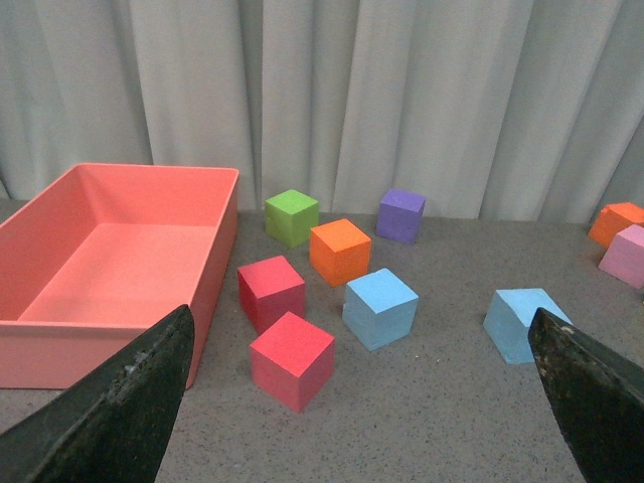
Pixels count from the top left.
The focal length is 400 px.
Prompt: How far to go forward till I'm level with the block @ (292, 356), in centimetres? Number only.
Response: 19.1

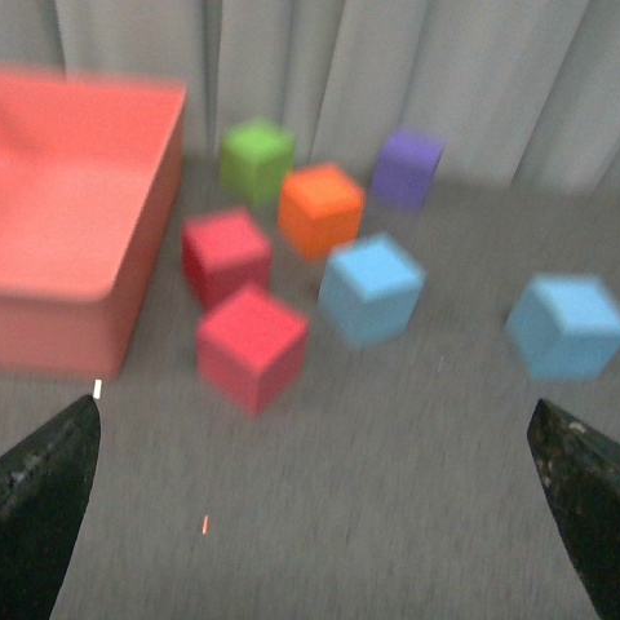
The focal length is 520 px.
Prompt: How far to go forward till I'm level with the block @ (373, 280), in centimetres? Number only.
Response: 29.2

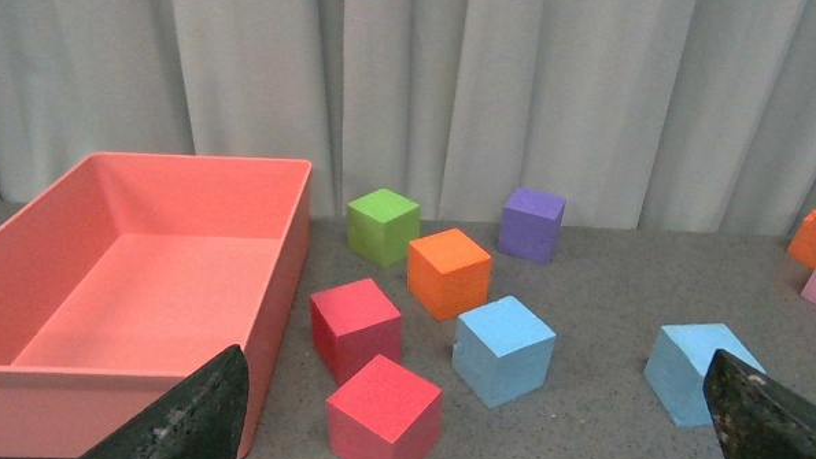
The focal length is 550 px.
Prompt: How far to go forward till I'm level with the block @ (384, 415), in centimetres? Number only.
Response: 19.2

